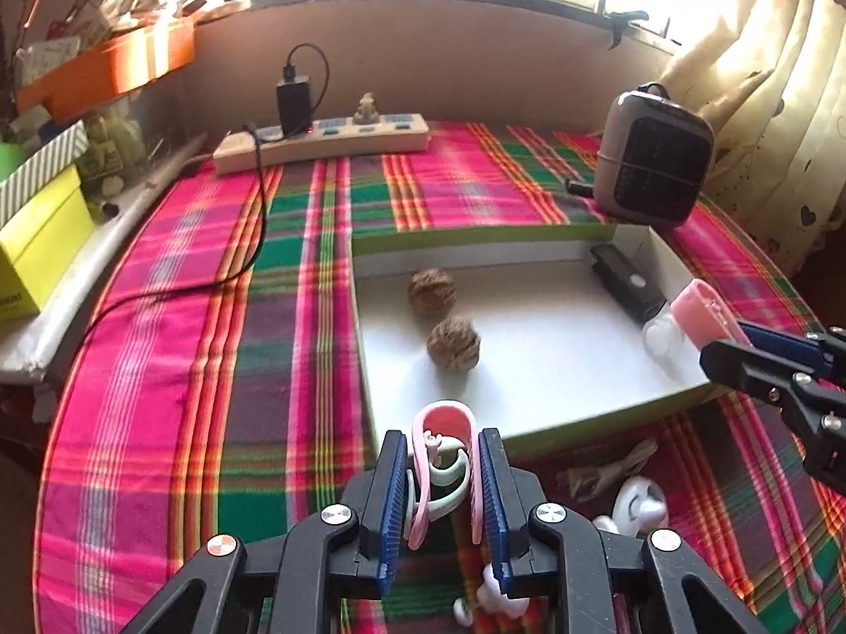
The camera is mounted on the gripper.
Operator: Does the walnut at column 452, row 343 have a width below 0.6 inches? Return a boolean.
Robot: false
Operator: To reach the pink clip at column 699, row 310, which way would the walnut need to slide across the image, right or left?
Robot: right
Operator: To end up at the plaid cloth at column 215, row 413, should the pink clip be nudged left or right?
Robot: left
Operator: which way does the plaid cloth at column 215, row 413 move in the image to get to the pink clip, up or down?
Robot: up
